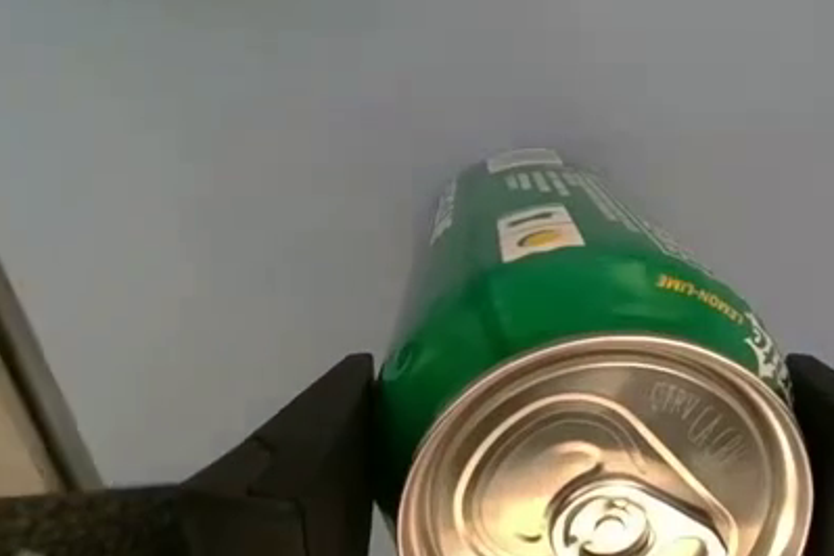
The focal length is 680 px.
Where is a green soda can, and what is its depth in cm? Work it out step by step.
Position in the image: (592, 467)
Edges: (379, 398), (789, 398)
Span in the image = 789 - 379 = 410 px
Physical span ≈ 5.1 cm
Distance = focal length × physical span / span in the image = 680 × 5.1 / 410 = 8.5 cm
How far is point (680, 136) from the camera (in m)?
0.192
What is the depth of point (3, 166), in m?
0.189
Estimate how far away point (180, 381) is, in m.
0.206
